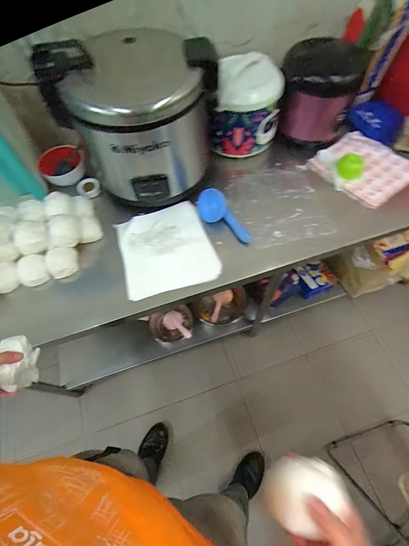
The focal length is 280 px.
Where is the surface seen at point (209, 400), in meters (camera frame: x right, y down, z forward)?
(0.026, 0.642, 1.415)

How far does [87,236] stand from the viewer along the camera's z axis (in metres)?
0.841

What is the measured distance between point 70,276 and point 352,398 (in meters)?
1.421

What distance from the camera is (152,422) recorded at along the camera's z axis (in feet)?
4.475

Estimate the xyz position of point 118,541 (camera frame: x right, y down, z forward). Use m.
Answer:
(-0.082, 0.254, 0.265)

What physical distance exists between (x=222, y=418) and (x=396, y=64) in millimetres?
1576

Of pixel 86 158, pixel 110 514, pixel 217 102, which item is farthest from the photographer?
pixel 86 158

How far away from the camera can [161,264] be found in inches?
33.80

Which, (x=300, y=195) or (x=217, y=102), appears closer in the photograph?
(x=217, y=102)

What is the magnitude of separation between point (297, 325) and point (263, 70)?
1.175 m

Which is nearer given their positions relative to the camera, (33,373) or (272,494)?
(272,494)

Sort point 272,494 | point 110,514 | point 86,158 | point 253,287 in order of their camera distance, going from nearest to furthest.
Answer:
point 110,514 → point 272,494 → point 86,158 → point 253,287

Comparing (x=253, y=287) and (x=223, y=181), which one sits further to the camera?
(x=253, y=287)

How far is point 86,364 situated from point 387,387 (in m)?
1.492

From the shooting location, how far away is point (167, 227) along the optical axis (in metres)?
0.832

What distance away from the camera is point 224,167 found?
0.921 meters

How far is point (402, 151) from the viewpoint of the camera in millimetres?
931

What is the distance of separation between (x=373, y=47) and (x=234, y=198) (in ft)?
2.143

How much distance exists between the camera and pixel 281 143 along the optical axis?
95.4cm

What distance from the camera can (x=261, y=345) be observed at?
1471 millimetres

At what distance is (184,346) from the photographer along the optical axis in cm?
133.6

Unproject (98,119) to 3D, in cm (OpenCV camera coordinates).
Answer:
(-25.5, -36.7, 67.0)

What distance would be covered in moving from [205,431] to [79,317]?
0.874 metres
